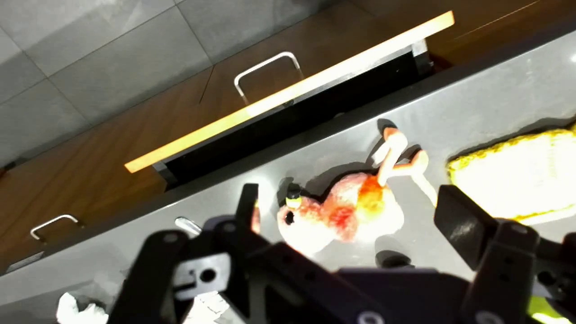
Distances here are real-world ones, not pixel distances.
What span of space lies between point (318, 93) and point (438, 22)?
181mm

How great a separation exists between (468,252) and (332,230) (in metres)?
0.333

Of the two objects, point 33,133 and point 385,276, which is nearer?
point 385,276

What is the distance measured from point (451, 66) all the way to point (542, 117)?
142 mm

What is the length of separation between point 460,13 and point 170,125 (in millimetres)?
709

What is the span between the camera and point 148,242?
105 millimetres

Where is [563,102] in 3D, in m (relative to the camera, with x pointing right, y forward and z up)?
(0.364, 0.439, 0.080)

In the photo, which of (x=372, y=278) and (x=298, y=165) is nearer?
(x=372, y=278)

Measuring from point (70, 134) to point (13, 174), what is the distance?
0.244 m

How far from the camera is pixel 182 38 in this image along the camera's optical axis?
120.7 cm

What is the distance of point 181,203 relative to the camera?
0.496 meters

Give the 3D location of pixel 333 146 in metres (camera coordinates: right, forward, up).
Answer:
(0.061, 0.454, 0.022)

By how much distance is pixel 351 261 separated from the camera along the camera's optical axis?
0.586 metres

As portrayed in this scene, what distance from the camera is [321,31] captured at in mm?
942

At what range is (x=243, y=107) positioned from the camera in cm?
46.6

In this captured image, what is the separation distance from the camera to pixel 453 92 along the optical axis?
0.427 m

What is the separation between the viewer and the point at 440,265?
596 mm

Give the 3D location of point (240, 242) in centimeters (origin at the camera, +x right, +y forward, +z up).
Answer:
(-1.6, 10.6, -2.6)

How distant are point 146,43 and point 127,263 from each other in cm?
91.5

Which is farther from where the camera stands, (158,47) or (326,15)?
(158,47)

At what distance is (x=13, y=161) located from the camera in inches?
55.84

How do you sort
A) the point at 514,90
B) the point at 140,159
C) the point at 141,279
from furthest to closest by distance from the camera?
the point at 140,159 → the point at 514,90 → the point at 141,279

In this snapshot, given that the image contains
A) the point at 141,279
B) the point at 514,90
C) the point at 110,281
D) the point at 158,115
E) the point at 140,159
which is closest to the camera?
the point at 141,279
